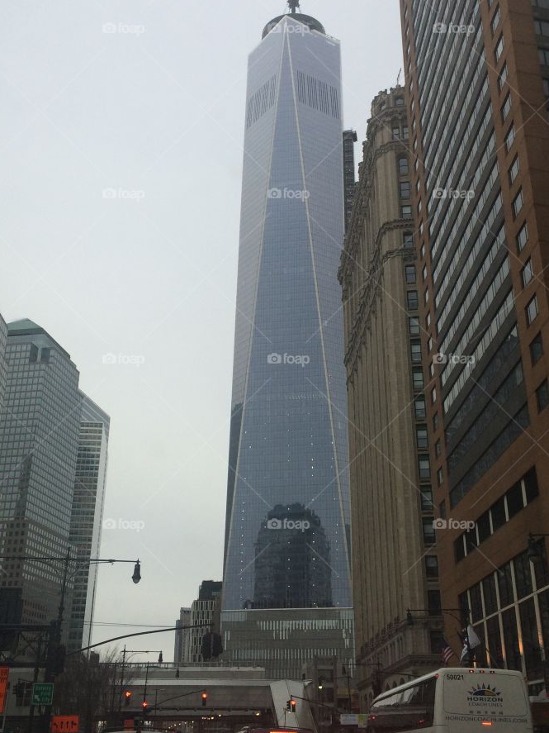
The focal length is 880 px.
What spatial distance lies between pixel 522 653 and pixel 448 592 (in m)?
20.1

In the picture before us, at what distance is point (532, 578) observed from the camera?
55.3m

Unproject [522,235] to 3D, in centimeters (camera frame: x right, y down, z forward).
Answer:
(1696, -902, 5952)

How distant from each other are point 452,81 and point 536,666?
49.8m

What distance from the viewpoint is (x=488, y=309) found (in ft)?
218

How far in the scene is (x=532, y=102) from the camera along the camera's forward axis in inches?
2380

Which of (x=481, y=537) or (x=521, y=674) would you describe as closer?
(x=521, y=674)

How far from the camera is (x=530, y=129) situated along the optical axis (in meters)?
59.4

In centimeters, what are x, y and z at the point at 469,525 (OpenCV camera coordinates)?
(1546, 1250, 7042)

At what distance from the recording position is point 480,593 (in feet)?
219

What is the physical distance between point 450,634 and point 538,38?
4932cm

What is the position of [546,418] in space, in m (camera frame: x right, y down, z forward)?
(16.58, 3.13, 53.76)

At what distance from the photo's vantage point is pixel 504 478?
60.9 meters

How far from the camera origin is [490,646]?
6347 cm

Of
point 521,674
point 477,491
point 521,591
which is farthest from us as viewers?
point 477,491

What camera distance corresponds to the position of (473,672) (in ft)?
76.9

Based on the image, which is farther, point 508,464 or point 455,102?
point 455,102

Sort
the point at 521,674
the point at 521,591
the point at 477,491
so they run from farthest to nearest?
the point at 477,491 → the point at 521,591 → the point at 521,674

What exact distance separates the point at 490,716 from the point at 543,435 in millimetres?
33461

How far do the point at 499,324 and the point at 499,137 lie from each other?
1377 cm

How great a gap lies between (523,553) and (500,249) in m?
21.5

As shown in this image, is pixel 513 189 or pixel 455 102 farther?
pixel 455 102

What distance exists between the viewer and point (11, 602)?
201ft
